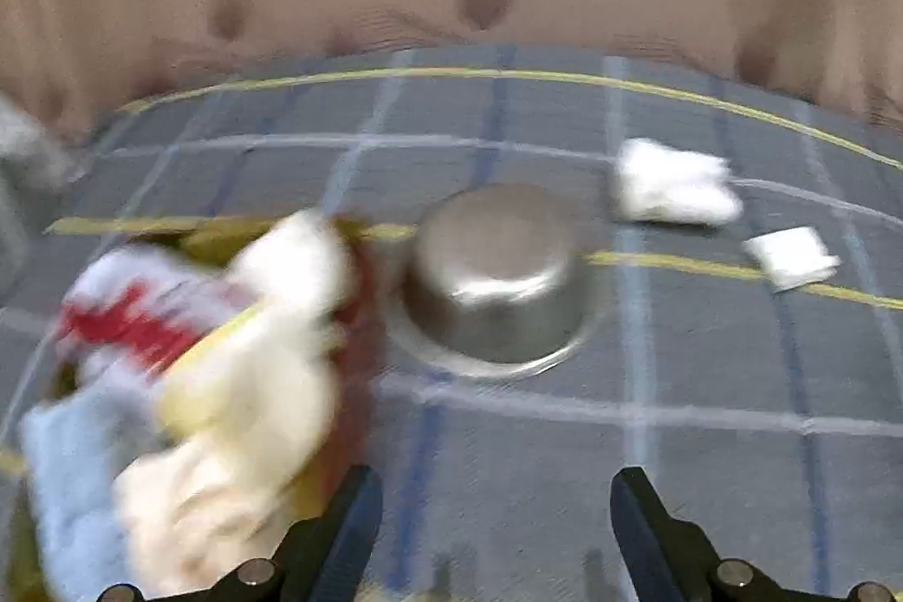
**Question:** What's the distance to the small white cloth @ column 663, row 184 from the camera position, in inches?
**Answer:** 12.2 in.

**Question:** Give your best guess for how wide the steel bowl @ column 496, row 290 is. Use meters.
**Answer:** 0.106 m.

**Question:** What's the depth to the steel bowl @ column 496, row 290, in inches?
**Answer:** 9.8 in.

